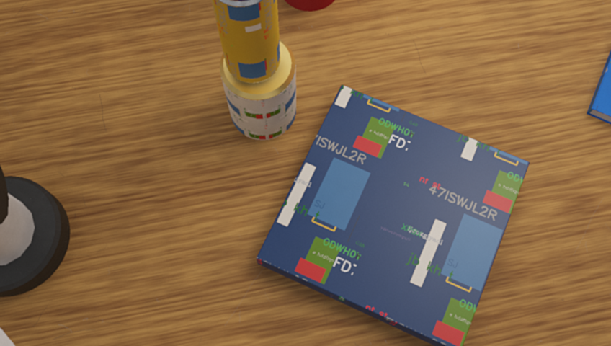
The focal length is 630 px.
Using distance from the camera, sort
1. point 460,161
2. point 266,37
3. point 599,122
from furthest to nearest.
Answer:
point 599,122, point 460,161, point 266,37

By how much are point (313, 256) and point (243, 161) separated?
0.139m

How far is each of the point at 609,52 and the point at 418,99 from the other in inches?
9.32

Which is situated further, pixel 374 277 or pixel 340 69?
pixel 340 69

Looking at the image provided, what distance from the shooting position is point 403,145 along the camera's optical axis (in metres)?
0.671

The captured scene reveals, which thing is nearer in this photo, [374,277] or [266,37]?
[266,37]

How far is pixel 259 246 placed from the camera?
0.664m

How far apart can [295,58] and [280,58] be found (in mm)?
127

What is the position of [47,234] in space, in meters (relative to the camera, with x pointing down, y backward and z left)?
(0.062, -0.631, 0.258)

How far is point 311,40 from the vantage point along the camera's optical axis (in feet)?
2.451

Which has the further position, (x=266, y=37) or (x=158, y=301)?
(x=158, y=301)

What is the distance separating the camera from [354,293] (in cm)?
61.9

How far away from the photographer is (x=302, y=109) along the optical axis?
0.717 meters

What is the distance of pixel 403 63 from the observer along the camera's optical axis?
29.05 inches

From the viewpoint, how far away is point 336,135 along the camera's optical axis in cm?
67.4

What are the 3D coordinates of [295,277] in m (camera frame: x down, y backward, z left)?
(0.105, -0.633, 0.010)

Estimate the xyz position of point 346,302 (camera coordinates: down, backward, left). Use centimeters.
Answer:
(12.9, -63.0, -4.1)

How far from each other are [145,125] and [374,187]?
266mm

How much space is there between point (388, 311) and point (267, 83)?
249mm

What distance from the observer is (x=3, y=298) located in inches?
25.39

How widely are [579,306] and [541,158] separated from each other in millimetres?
163

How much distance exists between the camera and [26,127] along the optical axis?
0.707 meters

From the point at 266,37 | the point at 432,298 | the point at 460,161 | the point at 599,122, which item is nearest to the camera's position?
the point at 266,37
